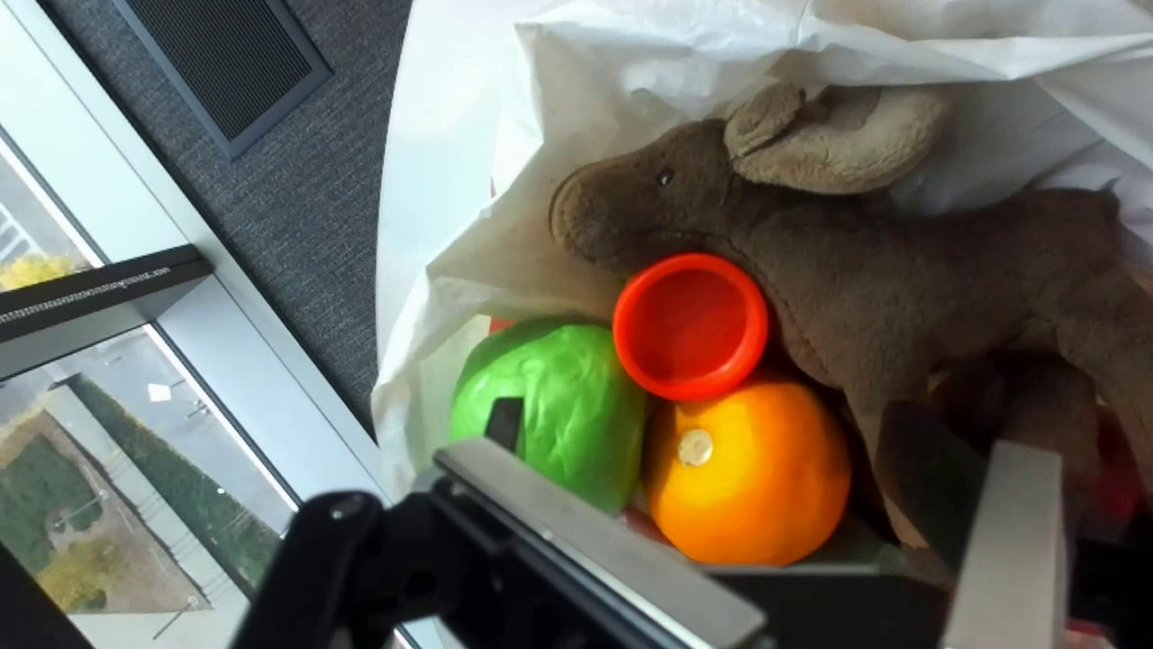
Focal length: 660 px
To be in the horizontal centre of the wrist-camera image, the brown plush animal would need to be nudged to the left.
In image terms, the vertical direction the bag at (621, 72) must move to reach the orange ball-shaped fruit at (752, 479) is down.
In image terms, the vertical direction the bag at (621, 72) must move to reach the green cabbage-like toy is down.
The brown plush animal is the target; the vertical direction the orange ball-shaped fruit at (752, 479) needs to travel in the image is up.
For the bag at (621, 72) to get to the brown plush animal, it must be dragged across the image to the right.
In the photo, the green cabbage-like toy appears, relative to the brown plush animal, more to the left.
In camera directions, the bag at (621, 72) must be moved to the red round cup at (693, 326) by 2.5 centimeters to the right, 7.8 centimeters down and 1.8 centimeters forward.
